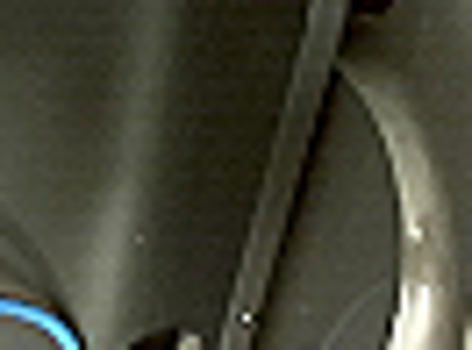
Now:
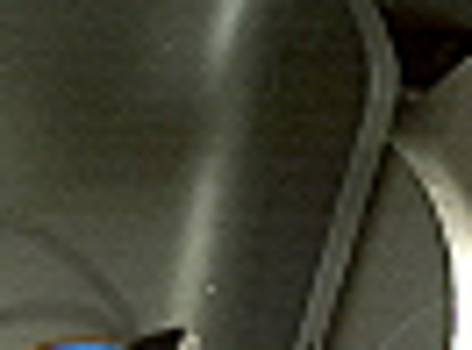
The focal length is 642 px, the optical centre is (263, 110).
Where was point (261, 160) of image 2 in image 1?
[192, 89]
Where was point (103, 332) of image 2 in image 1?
[10, 280]
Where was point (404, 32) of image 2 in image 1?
out of view
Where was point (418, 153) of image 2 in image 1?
[369, 81]
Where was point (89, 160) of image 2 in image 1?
out of view
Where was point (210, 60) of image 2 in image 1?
out of view
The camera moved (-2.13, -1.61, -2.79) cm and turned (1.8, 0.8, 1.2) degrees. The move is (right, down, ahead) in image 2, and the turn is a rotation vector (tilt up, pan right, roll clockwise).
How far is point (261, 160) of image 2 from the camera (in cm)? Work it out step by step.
Match in image 1: (192, 89)
Lens distortion: small
Without the rotation = (192, 89) rotated by (-1.8, -0.8, -1.2) degrees = (183, 111)
Disparity in x = 183 - 261 = -78 px
Pixels from centre = 183 - 263 = -80 px
Depth = (focal length * move right - pixels from centre * move ahead) / disparity = (642 * (-2.13) - (-80) * (-2.79)) / (-78) = (-1367.46 - 223.2) / (-78) = -1590.66 / (-78) = 20.4 cm
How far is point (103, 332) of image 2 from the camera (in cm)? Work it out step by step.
Match in image 1: (10, 280)
Lens distortion: small
Without the rotation = (10, 280) rotated by (-1.8, -0.8, -1.2) degrees = (1, 308)
Disparity in x = 1 - 103 = -102 px
Pixels from centre = 1 - 263 = -262 px
Depth = (focal length * move right - pixels from centre * move ahead) / disparity = (642 * (-2.13) - (-262) * (-2.79)) / (-102) = (-1367.46 - 730.98) / (-102) = -2098.44 / (-102) = 20.6 cm
